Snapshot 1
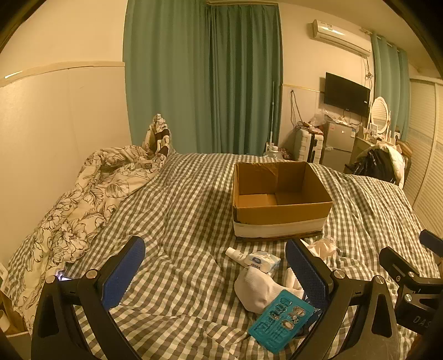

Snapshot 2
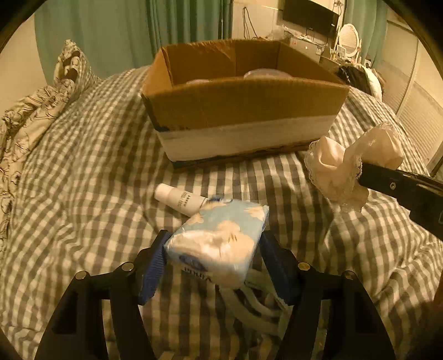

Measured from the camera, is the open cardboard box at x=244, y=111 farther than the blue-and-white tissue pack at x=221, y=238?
yes
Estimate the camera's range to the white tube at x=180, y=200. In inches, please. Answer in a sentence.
The white tube at x=180, y=200 lies at roughly 6.6 in from the camera.
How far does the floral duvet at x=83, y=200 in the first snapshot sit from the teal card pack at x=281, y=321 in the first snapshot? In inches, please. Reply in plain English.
Straight-line distance, the teal card pack at x=281, y=321 in the first snapshot to the floral duvet at x=83, y=200 in the first snapshot: 22.7 in.
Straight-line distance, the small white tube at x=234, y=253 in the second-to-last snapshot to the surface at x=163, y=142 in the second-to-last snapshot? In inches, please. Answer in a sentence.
Measured point to point, the small white tube at x=234, y=253 in the second-to-last snapshot and the surface at x=163, y=142 in the second-to-last snapshot are 18.2 in apart.
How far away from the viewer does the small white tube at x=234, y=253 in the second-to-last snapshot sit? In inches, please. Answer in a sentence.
The small white tube at x=234, y=253 in the second-to-last snapshot sits 13.5 in from the camera.
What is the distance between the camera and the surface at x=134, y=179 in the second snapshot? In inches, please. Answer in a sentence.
The depth of the surface at x=134, y=179 in the second snapshot is 8.0 in.
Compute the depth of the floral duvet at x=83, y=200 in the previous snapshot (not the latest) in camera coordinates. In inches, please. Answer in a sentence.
The floral duvet at x=83, y=200 in the previous snapshot (not the latest) has a depth from the camera of 16.2 in.
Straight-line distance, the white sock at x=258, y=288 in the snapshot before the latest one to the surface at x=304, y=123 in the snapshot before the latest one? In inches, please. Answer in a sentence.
The distance of the white sock at x=258, y=288 in the snapshot before the latest one from the surface at x=304, y=123 in the snapshot before the latest one is about 80.9 in.
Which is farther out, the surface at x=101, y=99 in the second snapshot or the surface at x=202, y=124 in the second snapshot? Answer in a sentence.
Checking the surface at x=101, y=99 in the second snapshot against the surface at x=202, y=124 in the second snapshot, the farther from the camera turns out to be the surface at x=101, y=99 in the second snapshot.
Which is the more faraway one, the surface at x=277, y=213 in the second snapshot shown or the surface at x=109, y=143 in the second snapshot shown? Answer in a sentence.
Comparing the surface at x=109, y=143 in the second snapshot shown and the surface at x=277, y=213 in the second snapshot shown, the more distant object is the surface at x=109, y=143 in the second snapshot shown.
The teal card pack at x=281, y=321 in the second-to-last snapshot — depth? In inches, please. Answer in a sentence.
Relative to the camera, the teal card pack at x=281, y=321 in the second-to-last snapshot sits at a depth of 7.1 in.
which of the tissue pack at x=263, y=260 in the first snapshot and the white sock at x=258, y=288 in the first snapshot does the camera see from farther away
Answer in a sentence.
For the tissue pack at x=263, y=260 in the first snapshot versus the white sock at x=258, y=288 in the first snapshot, the deeper object is the tissue pack.
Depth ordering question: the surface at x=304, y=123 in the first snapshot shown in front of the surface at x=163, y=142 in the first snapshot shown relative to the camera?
no
